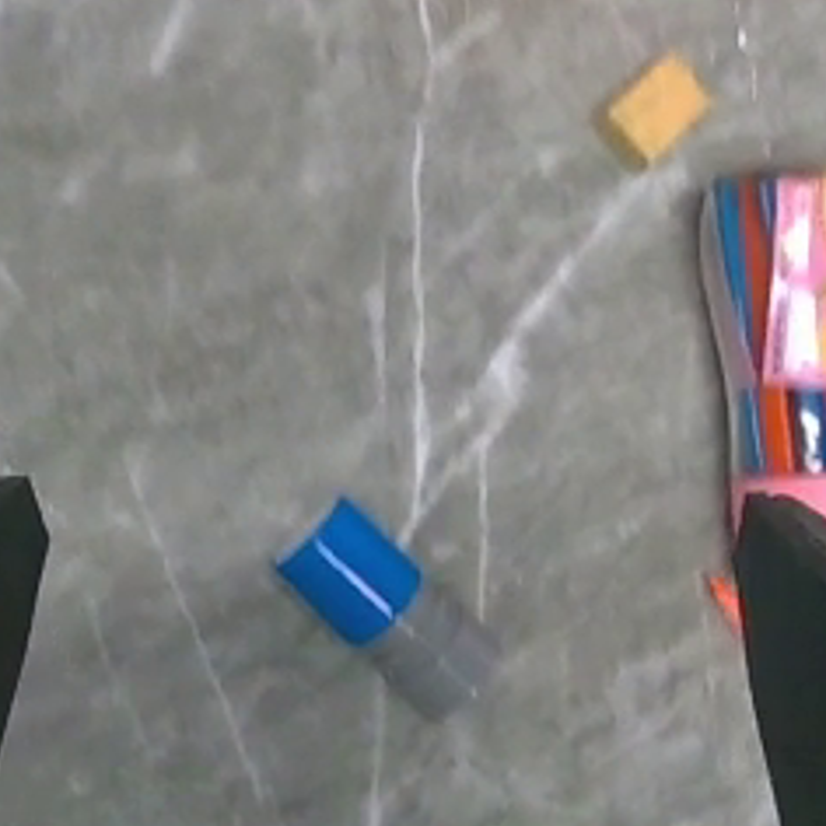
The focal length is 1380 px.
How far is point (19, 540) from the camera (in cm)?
14.6
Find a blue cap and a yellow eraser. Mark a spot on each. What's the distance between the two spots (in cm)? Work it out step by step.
Blue cap: at (348, 572), depth ≈ 35.1 cm
Yellow eraser: at (666, 99), depth ≈ 42.2 cm
Difference across the image ≈ 16.3 cm
Depth difference = 42.2 − 35.1 = 7.1 cm
Total distance = √(difference across the image² + depth difference²) = √(16.3² + 7.1²) = 17.8 cm
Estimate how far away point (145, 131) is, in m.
0.373
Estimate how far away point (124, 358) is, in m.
0.363
